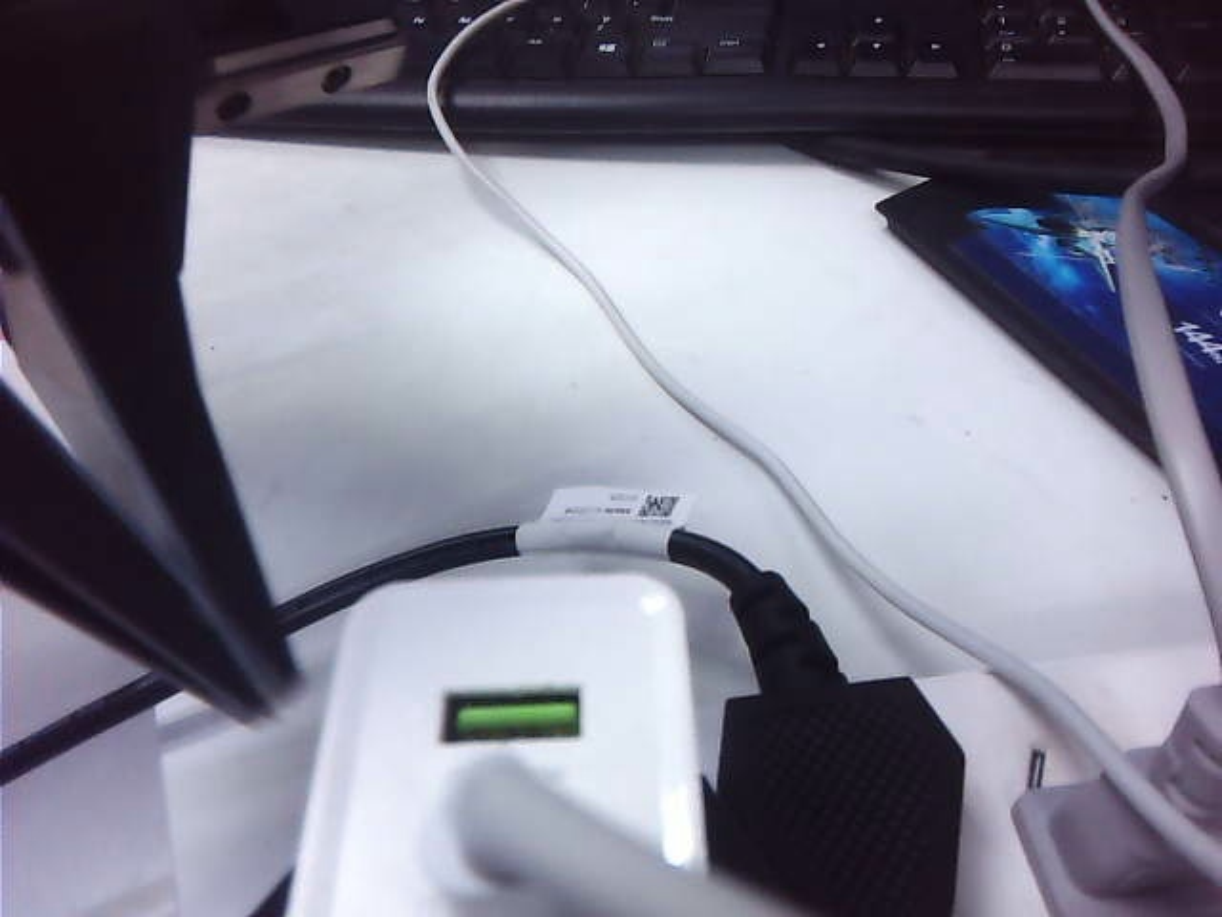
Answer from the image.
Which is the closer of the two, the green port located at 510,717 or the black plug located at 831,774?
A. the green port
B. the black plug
A. the green port
